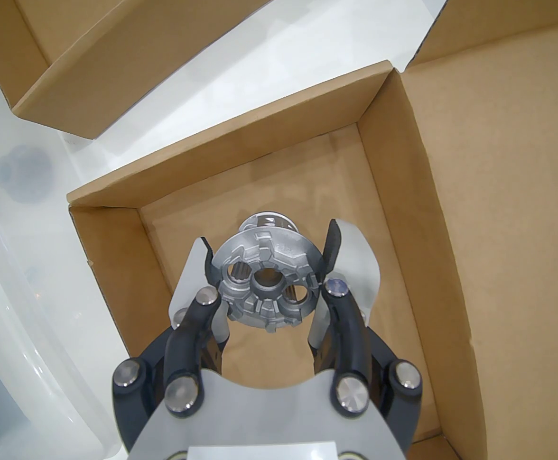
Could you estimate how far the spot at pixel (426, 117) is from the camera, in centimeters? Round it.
~12cm
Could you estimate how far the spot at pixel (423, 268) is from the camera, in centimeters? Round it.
~16cm
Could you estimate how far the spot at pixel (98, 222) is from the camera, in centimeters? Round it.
~16cm
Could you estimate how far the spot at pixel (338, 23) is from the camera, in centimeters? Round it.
~18cm
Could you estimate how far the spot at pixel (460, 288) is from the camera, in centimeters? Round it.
~13cm
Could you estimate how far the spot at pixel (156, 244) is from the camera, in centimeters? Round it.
~21cm
